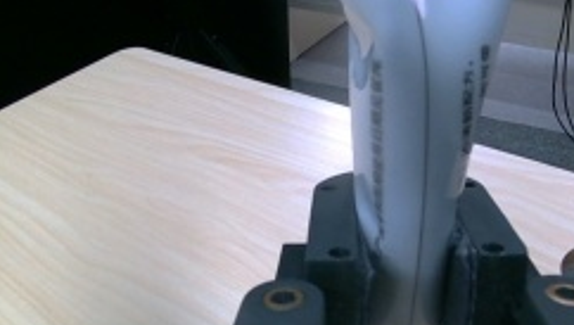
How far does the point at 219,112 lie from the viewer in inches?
19.21

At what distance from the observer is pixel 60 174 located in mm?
446

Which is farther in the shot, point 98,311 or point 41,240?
point 41,240

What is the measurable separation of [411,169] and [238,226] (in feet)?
0.972

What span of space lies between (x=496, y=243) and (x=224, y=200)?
12.71 inches

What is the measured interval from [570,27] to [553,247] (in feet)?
3.800

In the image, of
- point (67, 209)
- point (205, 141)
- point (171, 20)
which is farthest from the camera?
point (171, 20)

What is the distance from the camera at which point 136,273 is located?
34.1cm

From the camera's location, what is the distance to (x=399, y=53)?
6.5cm

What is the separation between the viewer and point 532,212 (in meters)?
0.325

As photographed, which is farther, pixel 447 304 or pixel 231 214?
pixel 231 214

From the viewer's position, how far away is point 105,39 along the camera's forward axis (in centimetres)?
122.8

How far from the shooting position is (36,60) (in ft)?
3.619

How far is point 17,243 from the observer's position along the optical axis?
15.16 inches

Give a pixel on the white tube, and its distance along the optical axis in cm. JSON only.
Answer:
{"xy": [416, 103], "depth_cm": 6.8}

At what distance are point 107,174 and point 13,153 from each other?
109 mm

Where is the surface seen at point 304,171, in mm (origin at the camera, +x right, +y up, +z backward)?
(15, -8, -398)

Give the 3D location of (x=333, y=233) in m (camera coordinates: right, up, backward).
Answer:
(0.008, -0.011, -0.083)
